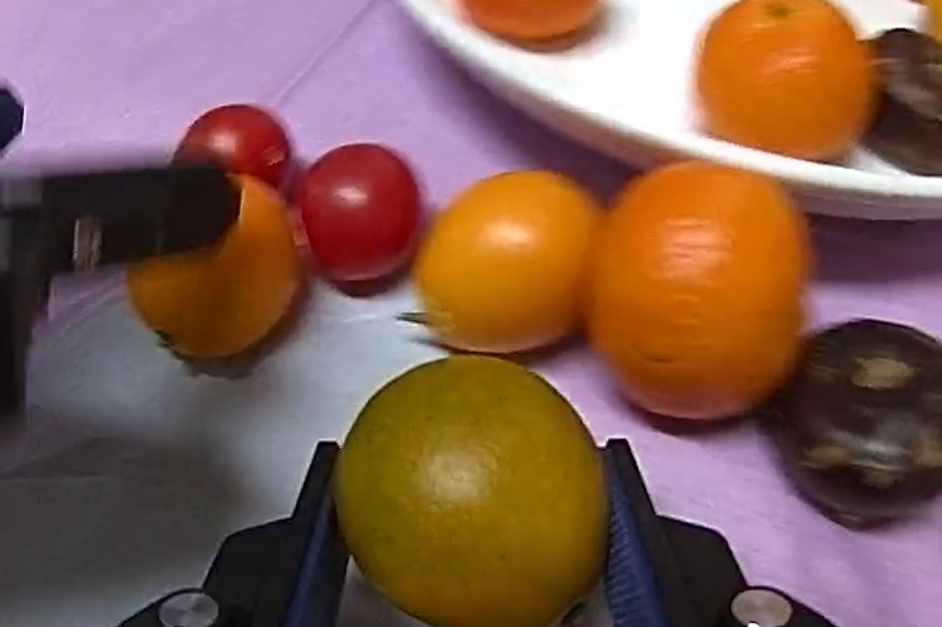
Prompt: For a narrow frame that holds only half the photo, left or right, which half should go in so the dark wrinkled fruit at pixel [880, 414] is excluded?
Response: left

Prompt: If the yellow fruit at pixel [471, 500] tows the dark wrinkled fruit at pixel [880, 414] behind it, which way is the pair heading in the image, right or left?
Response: left

